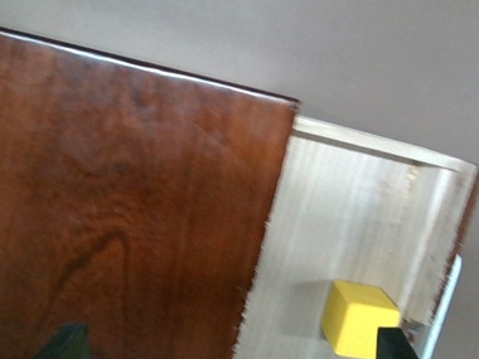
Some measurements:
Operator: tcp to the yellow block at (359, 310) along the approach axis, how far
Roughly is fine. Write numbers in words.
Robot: two hundred thirty-eight millimetres
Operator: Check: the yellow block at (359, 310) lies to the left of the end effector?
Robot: no
